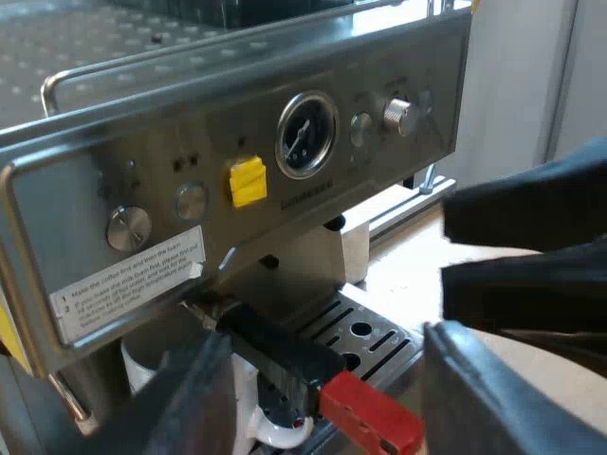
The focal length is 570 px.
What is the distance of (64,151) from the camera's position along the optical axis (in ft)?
0.655

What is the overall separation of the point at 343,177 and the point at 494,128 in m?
1.158

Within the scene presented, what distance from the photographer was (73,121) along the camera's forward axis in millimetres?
200

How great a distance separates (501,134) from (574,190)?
1.218m

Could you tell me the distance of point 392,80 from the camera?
32.3 cm

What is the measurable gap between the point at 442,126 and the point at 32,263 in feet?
0.881

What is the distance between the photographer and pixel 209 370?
0.336 feet

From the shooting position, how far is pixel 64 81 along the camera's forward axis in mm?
202

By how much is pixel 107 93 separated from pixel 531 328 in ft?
0.567

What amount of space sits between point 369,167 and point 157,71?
0.468 feet

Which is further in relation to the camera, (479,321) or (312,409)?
(312,409)

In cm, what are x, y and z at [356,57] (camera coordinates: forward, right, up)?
(29.4, 2.3, 9.4)

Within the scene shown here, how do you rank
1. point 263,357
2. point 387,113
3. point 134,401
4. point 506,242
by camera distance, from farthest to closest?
point 387,113, point 263,357, point 506,242, point 134,401

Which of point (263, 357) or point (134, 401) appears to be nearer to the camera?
point (134, 401)

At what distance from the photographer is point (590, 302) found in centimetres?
18.3

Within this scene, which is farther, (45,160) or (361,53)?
(361,53)

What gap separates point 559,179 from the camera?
0.755 feet

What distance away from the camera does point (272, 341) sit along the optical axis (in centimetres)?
28.2

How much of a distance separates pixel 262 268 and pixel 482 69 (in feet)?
3.502

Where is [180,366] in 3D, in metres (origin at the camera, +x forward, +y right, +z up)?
(0.098, -0.022, -0.021)

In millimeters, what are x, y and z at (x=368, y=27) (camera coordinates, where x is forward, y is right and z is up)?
(298, 29, 110)

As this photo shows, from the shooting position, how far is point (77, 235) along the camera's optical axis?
21.5 cm

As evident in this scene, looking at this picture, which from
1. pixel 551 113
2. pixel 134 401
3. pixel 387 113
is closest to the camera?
pixel 134 401
